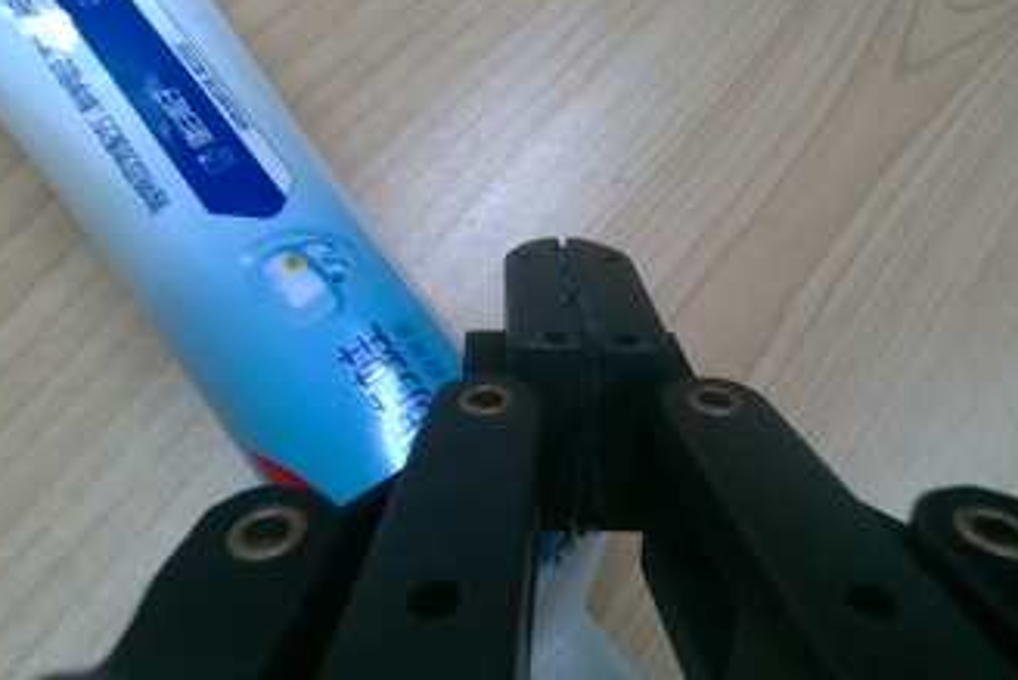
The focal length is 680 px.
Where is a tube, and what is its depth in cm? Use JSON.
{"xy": [193, 222], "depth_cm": 10.1}
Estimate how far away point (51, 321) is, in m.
0.126
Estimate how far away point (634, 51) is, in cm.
16.1
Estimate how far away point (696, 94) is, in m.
0.159
